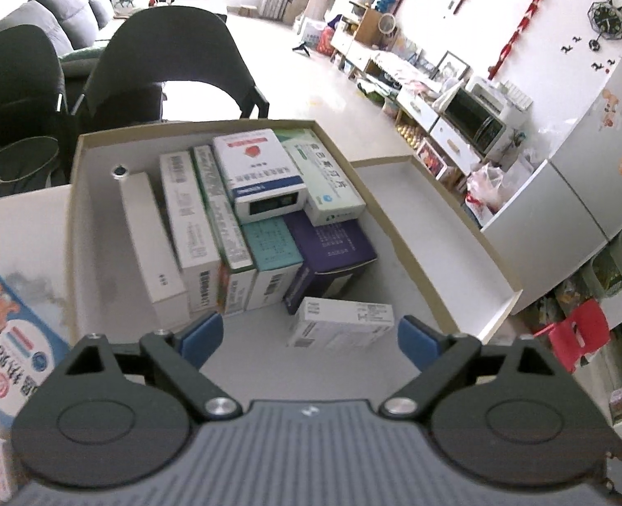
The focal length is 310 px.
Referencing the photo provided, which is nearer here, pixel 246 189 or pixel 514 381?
pixel 514 381

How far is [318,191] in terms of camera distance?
260mm

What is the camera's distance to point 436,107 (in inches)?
76.87

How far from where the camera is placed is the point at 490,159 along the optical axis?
171.4cm

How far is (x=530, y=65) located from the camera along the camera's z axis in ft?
4.530

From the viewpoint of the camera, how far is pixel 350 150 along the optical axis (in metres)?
1.953

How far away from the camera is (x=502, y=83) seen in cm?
152.6

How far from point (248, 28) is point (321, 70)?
131.2cm

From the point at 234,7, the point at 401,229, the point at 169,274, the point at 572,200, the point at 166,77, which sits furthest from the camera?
the point at 234,7

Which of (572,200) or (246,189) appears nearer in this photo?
(246,189)

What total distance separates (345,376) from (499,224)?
5.071 feet

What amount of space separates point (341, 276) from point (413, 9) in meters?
3.177

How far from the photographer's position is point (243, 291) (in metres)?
0.242

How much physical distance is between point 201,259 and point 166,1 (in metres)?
3.456

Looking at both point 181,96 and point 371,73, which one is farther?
point 371,73

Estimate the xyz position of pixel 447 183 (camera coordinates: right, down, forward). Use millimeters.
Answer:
(1020, -515, 2094)

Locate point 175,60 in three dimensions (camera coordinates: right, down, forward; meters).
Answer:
(-0.380, -0.537, 0.675)

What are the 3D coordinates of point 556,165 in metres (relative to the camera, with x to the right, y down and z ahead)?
(1.166, -0.407, 1.071)

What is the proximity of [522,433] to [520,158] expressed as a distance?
6.783ft

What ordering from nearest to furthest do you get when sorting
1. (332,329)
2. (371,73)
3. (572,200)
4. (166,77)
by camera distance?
1. (332,329)
2. (166,77)
3. (572,200)
4. (371,73)

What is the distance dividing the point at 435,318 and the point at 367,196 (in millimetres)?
123

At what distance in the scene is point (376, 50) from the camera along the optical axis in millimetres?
2390

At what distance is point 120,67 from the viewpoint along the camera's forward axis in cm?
59.1
